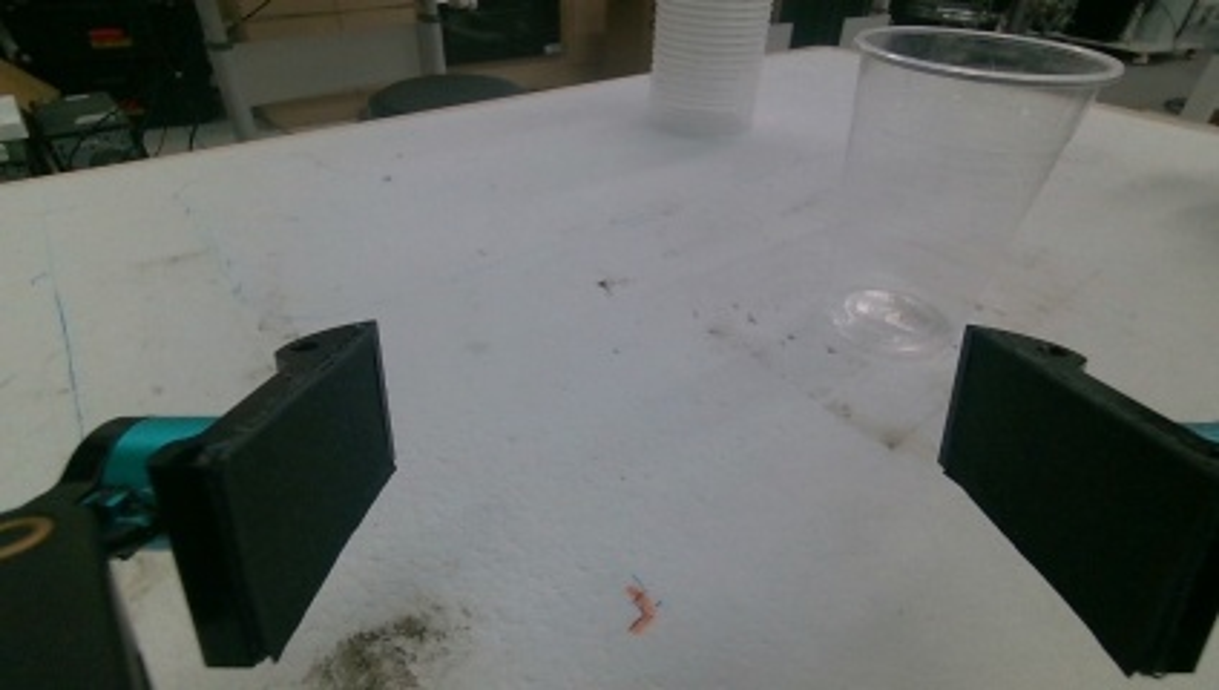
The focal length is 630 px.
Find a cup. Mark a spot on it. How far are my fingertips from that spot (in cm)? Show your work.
Where the fingertips would meet: pixel (662, 386), depth ≈ 11.4 cm
Cup: pixel (708, 47), depth ≈ 36.7 cm
Forward = object depth - fingertip depth = 36.7 - 11.4 = 25.3 cm
Right of the fingertips ≈ 4.9 cm
Down from the fingertips ≈ -18.3 cm
Distance = sqrt(forward^2 + right^2 + down^2) = sqrt(25.3^2 + 4.9^2 + (-18.3)^2) = 31.6 cm
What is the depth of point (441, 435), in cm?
17.9
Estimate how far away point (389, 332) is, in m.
0.219
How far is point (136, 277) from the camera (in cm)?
24.3
